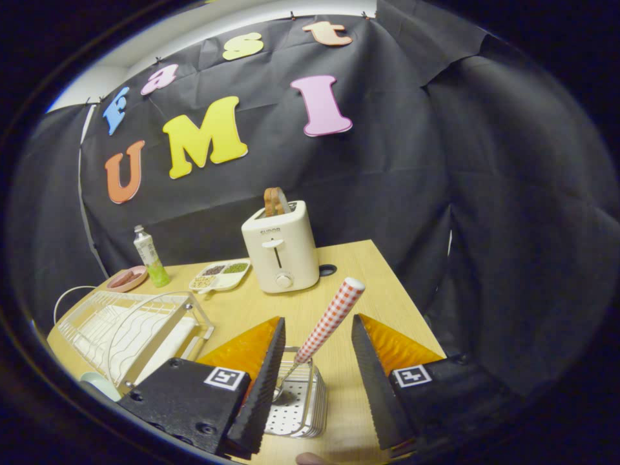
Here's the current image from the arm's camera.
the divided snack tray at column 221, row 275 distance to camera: 20.6 inches.
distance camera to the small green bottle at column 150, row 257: 19.3 inches.
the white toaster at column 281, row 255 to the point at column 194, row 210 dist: 20.9 inches.
